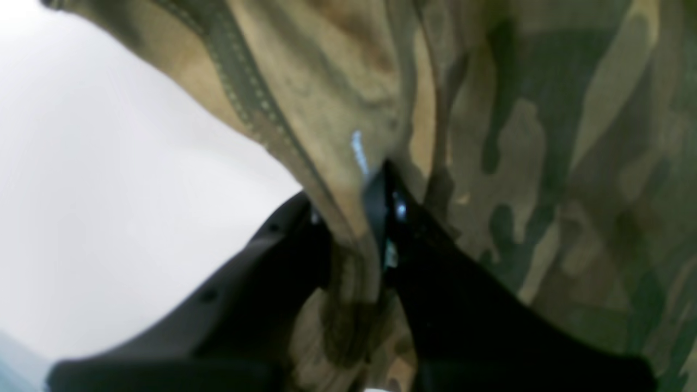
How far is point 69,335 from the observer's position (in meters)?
0.216

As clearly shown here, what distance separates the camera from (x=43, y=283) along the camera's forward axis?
0.621ft

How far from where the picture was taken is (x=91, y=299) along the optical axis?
0.186 m

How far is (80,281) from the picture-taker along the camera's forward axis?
178 mm

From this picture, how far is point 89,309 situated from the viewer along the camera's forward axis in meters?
0.192
